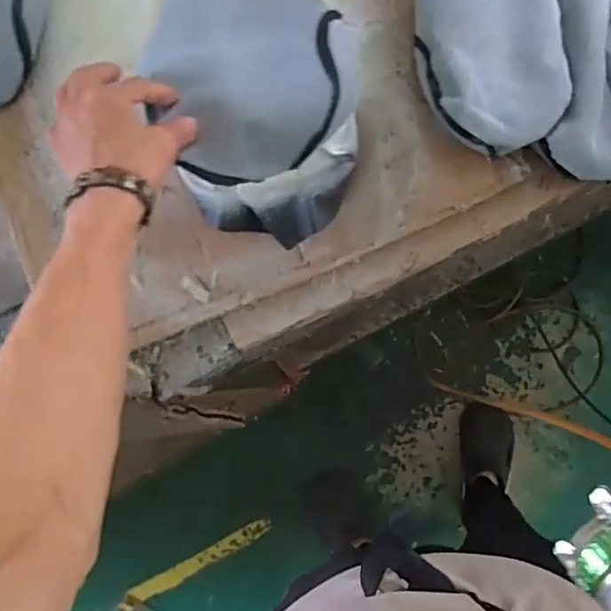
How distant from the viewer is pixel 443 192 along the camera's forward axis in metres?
0.687

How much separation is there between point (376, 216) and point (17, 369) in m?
0.438

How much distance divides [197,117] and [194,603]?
1.249 m

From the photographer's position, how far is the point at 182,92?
22.58 inches

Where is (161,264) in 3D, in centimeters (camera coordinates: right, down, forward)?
(-15.9, -4.7, 74.4)

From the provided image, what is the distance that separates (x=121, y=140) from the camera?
494 mm

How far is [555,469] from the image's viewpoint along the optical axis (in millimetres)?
1309

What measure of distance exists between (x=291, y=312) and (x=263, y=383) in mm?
568

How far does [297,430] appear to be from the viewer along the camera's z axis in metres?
1.435

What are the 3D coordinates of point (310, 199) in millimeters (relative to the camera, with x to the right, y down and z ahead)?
(11, -112, 657)

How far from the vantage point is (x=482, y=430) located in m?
1.348

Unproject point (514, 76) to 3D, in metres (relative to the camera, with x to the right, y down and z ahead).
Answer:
(0.237, -0.257, 0.648)

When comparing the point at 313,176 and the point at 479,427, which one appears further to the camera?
the point at 479,427

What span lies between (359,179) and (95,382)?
0.425 m

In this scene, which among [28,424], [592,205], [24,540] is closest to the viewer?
[24,540]

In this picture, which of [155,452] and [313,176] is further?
[155,452]

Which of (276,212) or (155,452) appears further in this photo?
(155,452)

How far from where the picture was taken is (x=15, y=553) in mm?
304

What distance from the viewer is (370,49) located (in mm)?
723

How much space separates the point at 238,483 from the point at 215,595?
0.268 m

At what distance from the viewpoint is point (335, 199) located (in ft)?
2.205

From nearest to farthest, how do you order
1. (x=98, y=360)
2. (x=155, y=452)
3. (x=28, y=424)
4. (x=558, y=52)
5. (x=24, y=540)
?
(x=24, y=540)
(x=28, y=424)
(x=98, y=360)
(x=558, y=52)
(x=155, y=452)

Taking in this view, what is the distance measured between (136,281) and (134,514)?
2.838 ft
